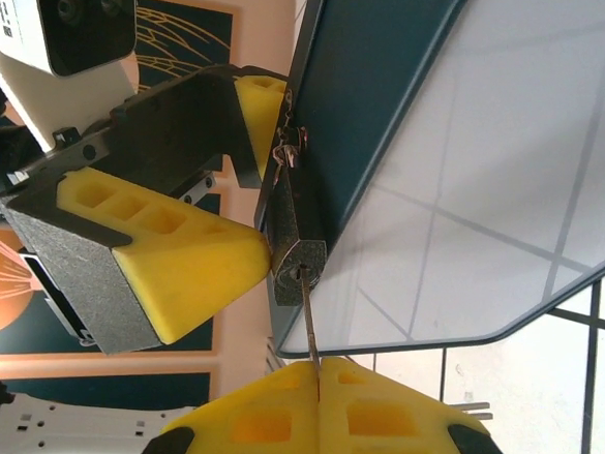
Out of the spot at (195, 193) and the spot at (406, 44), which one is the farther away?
the spot at (195, 193)
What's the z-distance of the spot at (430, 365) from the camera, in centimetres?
27.5 cm
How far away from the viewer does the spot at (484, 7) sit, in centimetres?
6.9 cm
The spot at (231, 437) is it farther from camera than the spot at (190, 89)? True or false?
false
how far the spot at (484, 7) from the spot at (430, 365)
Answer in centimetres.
25.0 cm
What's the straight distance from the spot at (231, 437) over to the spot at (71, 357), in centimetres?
80.6 cm
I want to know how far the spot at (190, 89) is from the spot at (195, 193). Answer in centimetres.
5.3 cm
